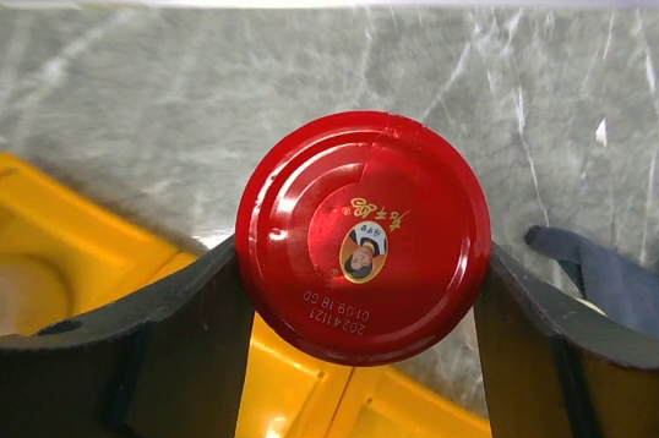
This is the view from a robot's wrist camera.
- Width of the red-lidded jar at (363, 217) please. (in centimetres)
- About 6.4 centimetres across.
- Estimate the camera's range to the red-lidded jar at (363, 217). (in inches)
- Estimated at 4.7 inches.
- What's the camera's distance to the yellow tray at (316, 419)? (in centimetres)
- Depth: 23.8 centimetres.
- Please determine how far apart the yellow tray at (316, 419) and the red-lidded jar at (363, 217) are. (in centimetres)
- Somewhere around 16.3 centimetres.
